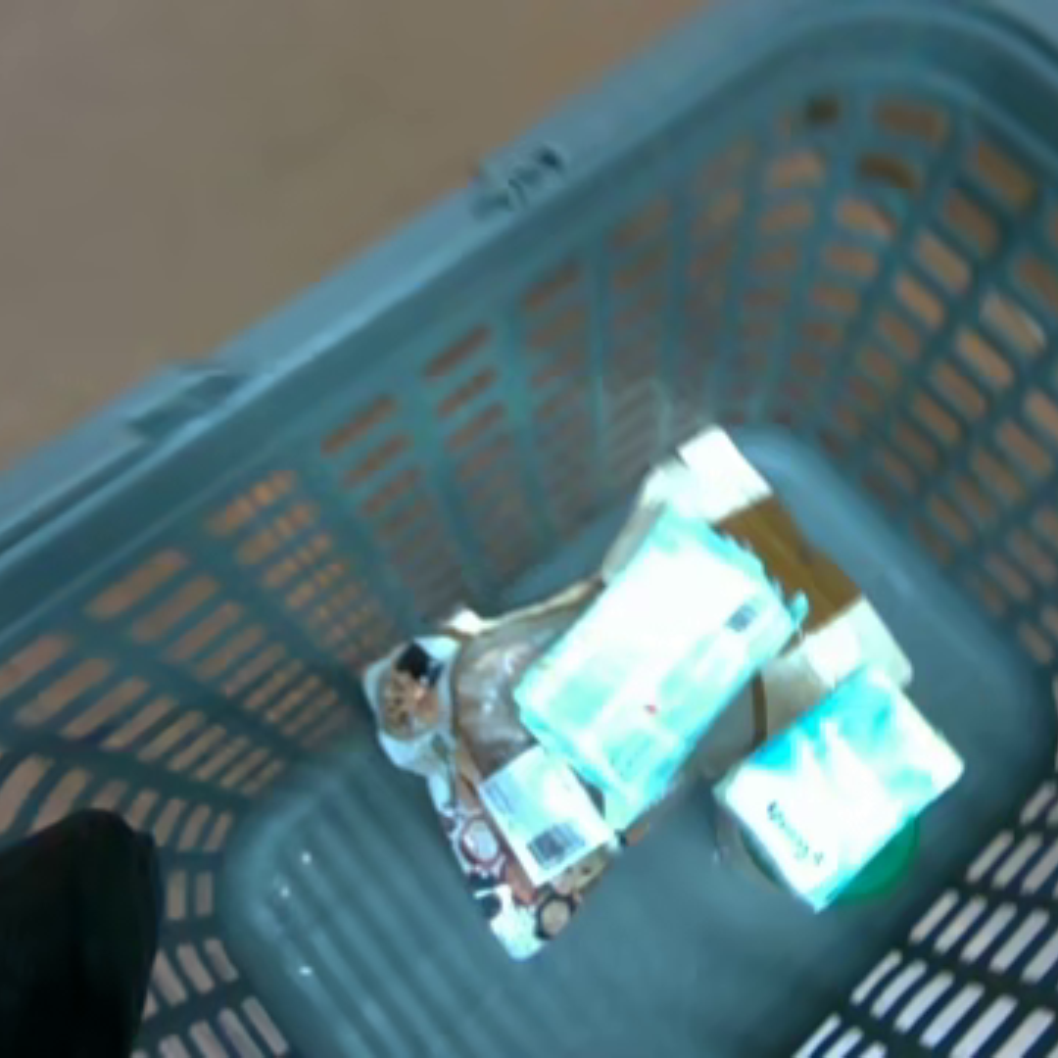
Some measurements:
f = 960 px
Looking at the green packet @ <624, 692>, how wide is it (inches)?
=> about 3 in
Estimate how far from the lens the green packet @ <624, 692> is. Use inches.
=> about 16 in
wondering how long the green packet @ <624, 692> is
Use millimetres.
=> about 120 mm
